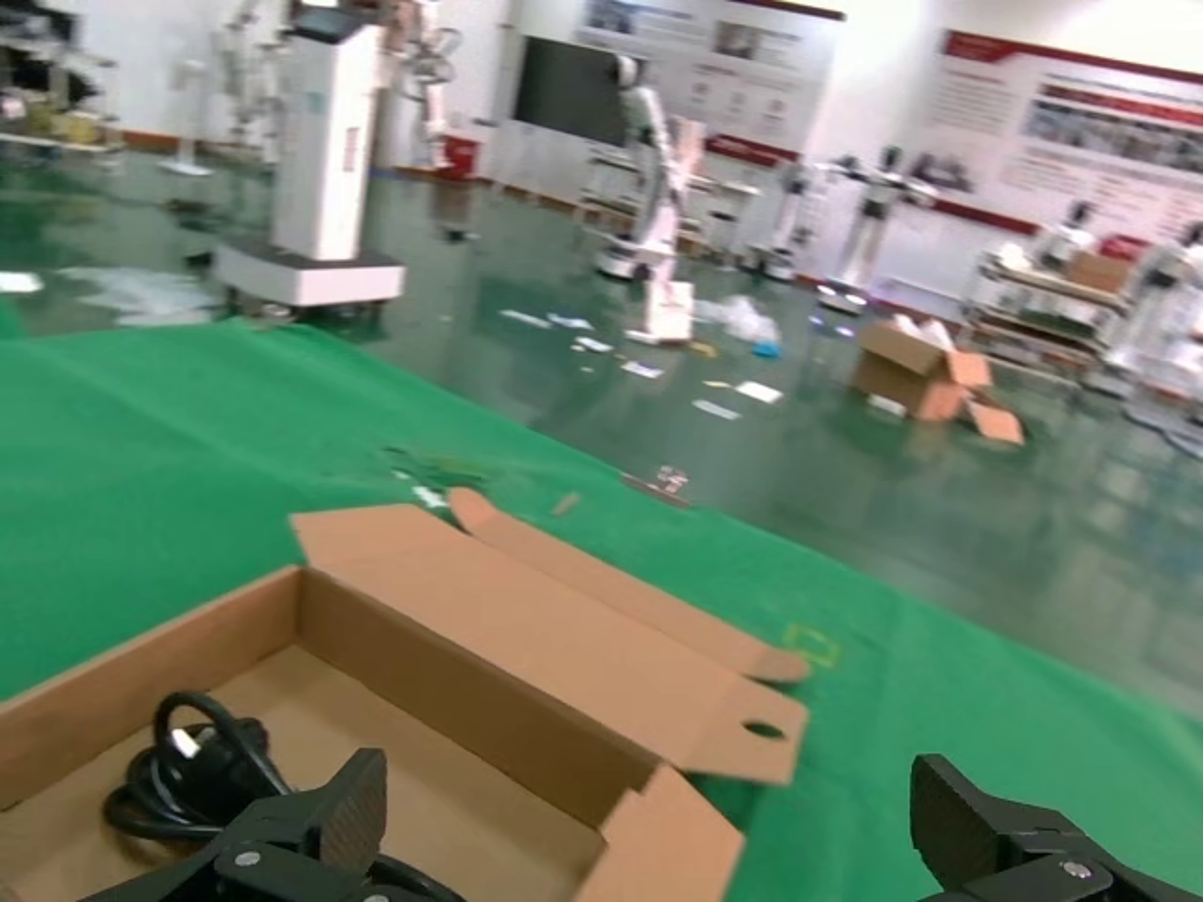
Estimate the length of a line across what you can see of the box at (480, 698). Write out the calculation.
Physical size ≈ 39.6 cm
Opposite edges: (17, 698), (786, 698)
Size in the image = 786 − 17 = 769 px
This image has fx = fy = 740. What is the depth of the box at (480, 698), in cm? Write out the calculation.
Depth = focal length × physical size / size in the image = 740 × 39.6 / 769 = 38.1 cm
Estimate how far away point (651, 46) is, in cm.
559.4
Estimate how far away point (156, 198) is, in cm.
399.9
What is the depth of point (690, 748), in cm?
36.1
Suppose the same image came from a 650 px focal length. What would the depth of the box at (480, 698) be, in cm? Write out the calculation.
Depth = focal length × physical size / size in the image = 650 × 39.6 / 769 = 33.5 cm
